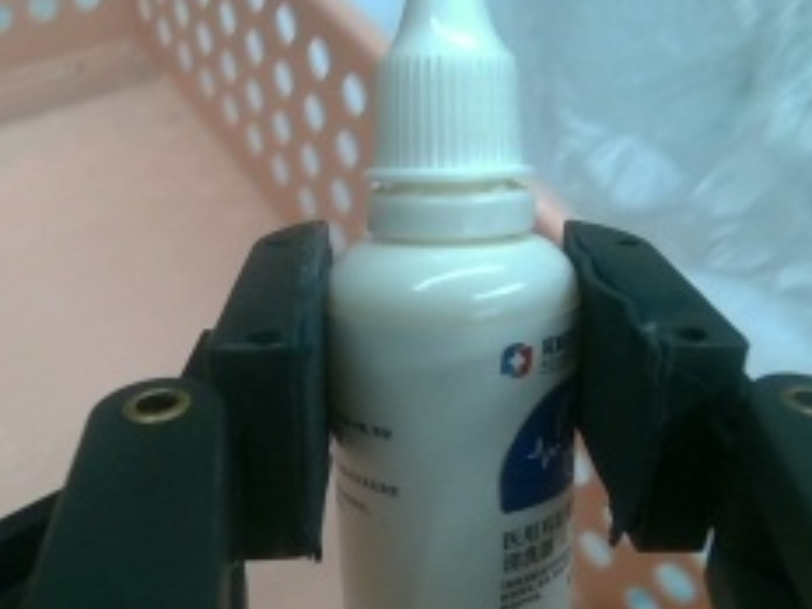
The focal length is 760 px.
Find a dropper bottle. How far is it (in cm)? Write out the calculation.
Pixel: (446, 351)
Edges: (334, 322), (575, 322)
Span in the image = 575 - 334 = 241 px
Real span ≈ 3.0 cm
Depth = focal length × real span / span in the image = 760 × 3.0 / 241 = 9.5 cm
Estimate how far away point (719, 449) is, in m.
0.081
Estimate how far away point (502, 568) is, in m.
0.096
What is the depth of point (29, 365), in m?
0.200
